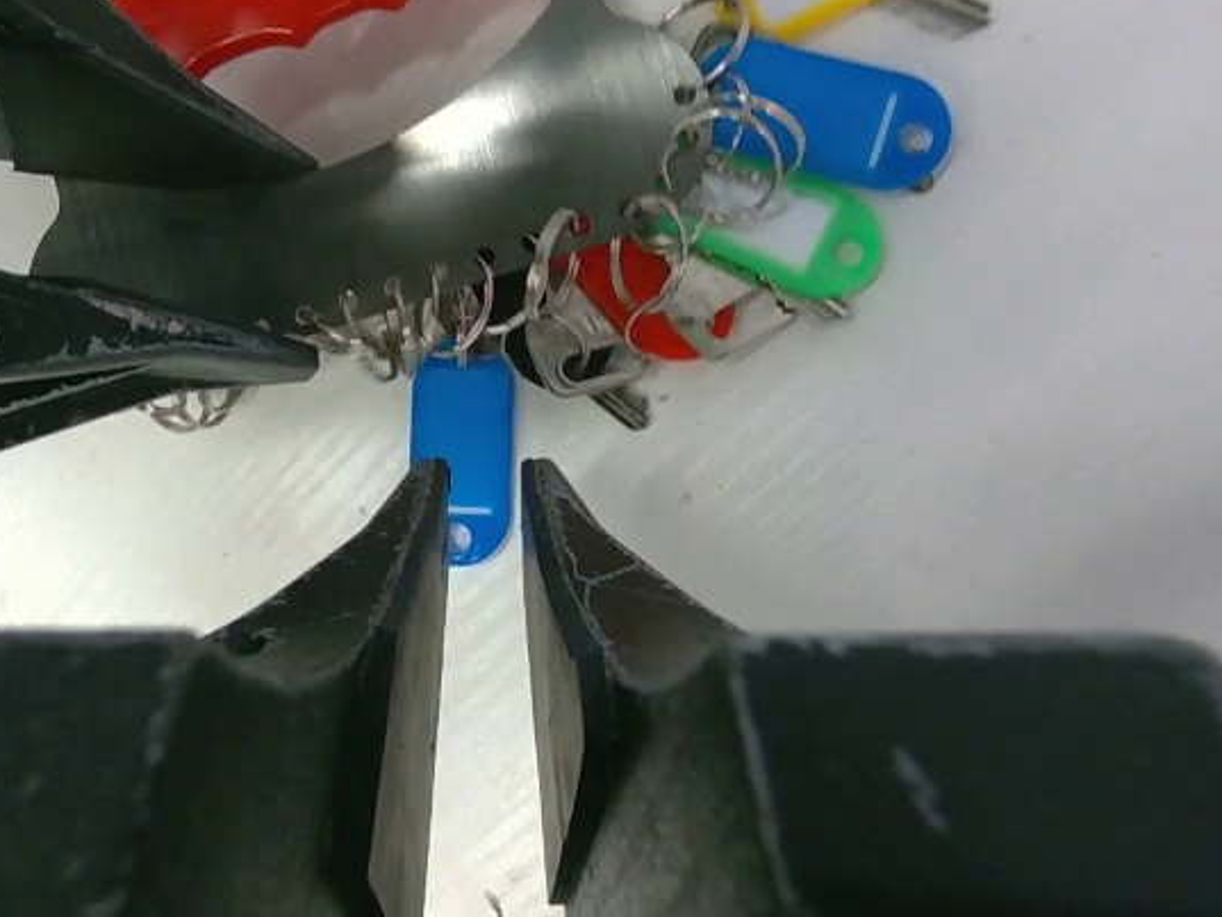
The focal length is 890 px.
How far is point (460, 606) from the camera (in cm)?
19.2
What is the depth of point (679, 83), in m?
0.174
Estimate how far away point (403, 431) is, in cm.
19.8
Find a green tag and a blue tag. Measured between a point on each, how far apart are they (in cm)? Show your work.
Green tag: at (822, 251), depth ~ 17.1 cm
Blue tag: at (463, 406), depth ~ 18.9 cm
Difference across the image ~ 7.6 cm
Depth difference = 18.9 - 17.1 = 1.8 cm
Straight-line distance = sqrt(difference across the image**2 + depth difference**2) = sqrt(7.6**2 + 1.8**2) = 7.8 cm
